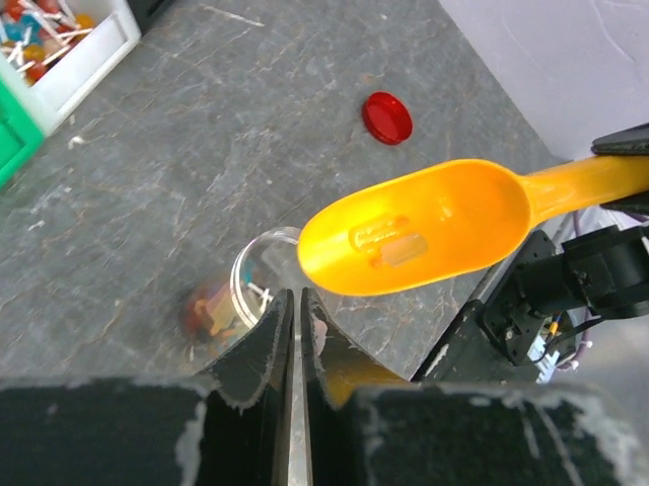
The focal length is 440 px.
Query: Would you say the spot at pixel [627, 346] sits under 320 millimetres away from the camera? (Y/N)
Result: N
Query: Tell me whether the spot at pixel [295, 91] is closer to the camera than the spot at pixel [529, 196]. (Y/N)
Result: N
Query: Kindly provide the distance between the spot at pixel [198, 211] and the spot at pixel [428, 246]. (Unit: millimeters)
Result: 194 millimetres
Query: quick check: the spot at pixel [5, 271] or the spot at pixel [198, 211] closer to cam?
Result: the spot at pixel [5, 271]
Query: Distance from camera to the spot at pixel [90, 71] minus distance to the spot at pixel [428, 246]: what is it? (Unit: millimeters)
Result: 58 millimetres
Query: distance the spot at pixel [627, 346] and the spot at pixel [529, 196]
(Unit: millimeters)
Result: 539 millimetres
